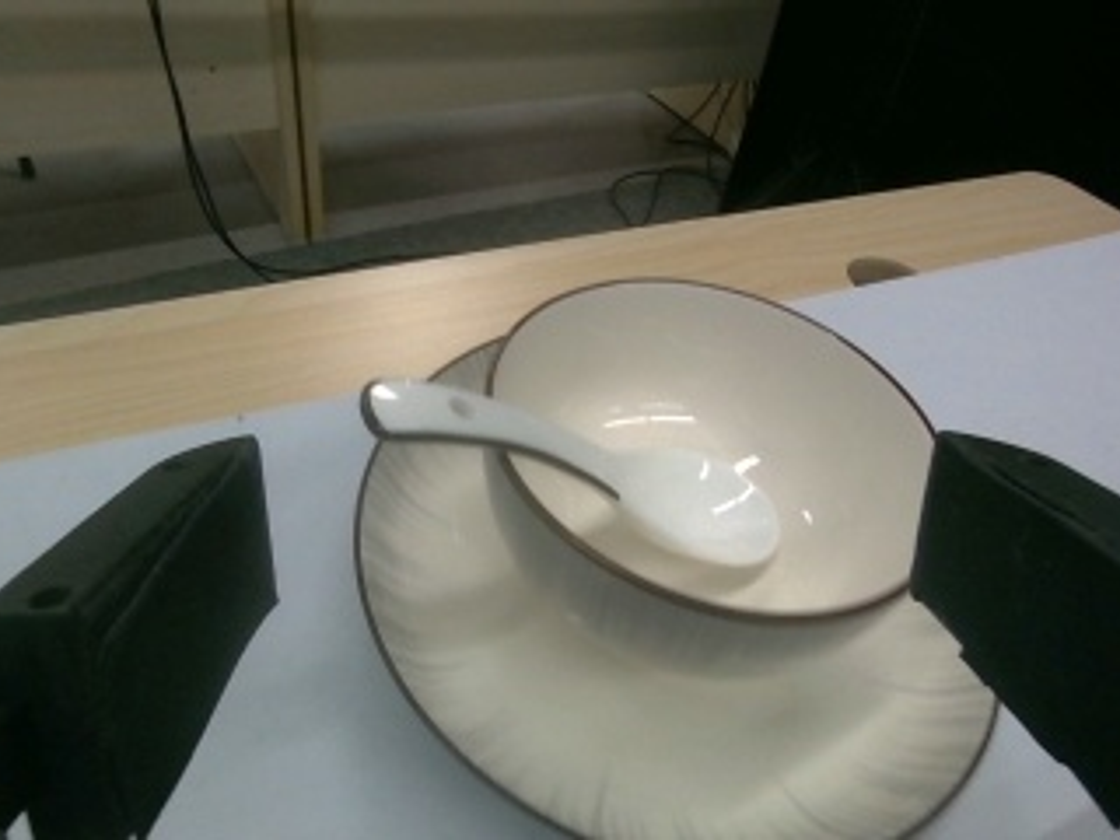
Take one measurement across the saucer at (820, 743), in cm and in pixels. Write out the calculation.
True span ≈ 14.9 cm
Edges: (362, 584), (957, 789)
Apparent span = √((957 − 362)² + (789 − 584)²) = 629 px
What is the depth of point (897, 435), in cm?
20.1
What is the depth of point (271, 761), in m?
0.188
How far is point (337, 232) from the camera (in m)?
1.548
